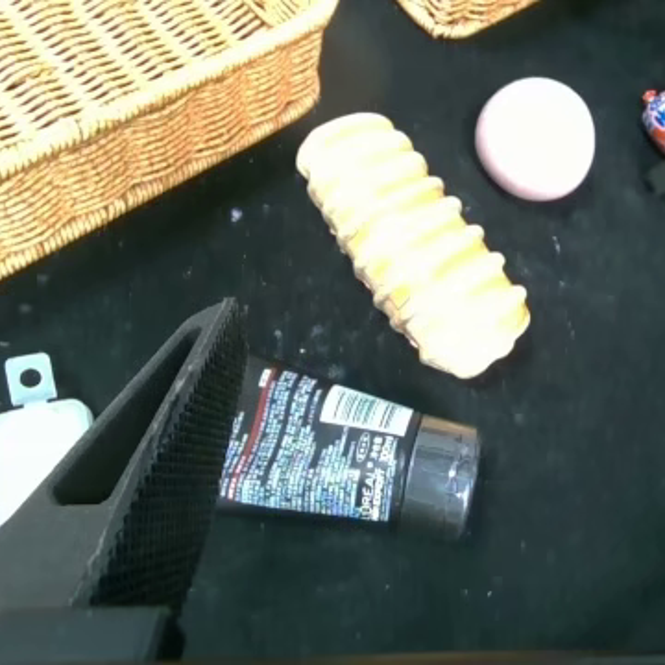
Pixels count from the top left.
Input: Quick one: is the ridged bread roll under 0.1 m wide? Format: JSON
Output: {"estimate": true}
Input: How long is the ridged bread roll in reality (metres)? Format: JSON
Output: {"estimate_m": 0.144}
